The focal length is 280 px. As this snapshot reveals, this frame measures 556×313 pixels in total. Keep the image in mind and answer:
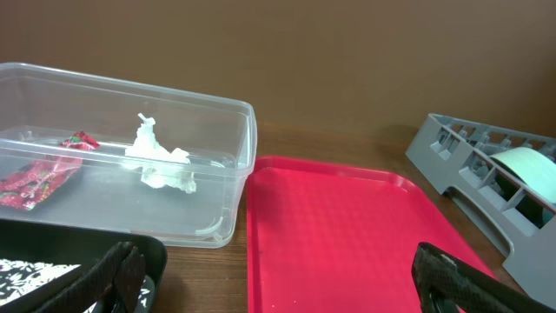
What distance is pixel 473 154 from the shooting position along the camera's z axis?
1.527ft

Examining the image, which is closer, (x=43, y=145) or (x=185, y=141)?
(x=43, y=145)

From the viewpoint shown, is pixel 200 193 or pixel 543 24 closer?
pixel 200 193

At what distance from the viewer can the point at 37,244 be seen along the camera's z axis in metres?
0.240

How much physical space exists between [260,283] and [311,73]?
0.427 m

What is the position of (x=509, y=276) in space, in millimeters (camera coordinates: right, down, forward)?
(303, 156, 367)

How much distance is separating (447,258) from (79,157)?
0.263m

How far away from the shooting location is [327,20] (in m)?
0.523

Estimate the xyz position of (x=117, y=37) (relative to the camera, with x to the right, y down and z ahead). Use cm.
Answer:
(-29.0, -21.5, 50.2)

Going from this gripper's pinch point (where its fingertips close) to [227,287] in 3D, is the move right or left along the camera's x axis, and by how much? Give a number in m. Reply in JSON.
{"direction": "left", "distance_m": 0.048}

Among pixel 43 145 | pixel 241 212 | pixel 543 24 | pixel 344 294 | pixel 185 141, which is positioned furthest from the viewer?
pixel 543 24

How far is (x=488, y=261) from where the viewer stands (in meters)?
0.383

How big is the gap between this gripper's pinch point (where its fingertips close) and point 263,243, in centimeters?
23.7

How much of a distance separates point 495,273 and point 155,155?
46.6 cm

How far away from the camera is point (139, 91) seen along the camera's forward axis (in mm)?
378

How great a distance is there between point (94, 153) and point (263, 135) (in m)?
0.356

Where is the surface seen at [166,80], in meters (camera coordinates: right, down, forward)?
(-0.221, -0.151, 0.552)

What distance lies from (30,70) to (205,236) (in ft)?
1.000

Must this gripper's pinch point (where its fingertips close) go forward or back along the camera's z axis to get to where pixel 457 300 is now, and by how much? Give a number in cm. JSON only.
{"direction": "back", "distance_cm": 2.3}

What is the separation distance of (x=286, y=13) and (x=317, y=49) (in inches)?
3.56

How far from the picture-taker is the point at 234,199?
288mm

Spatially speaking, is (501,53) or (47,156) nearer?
(47,156)

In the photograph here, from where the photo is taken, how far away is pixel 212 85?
56.6 cm

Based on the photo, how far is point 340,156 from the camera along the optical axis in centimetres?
56.1

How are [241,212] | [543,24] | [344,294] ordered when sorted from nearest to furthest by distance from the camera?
[344,294]
[241,212]
[543,24]

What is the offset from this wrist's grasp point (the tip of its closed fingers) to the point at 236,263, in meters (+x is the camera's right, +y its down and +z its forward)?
(-0.043, 0.076, 0.198)

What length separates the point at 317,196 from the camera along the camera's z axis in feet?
1.389
